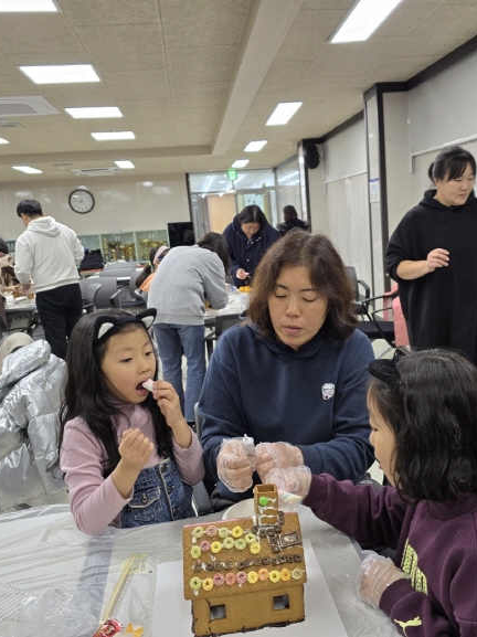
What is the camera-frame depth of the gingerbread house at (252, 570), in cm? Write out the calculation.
Opposite edges: (256, 485), (255, 629)
Actual size parallel to the image plane ≈ 21.7 cm
Apparent size = sqrt((256 - 255)^2 + (629 - 485)^2) = 144 px
Focal length ≈ 560 px
Depth = focal length * actual size / apparent size = 560 * 21.7 / 144 = 84.4 cm
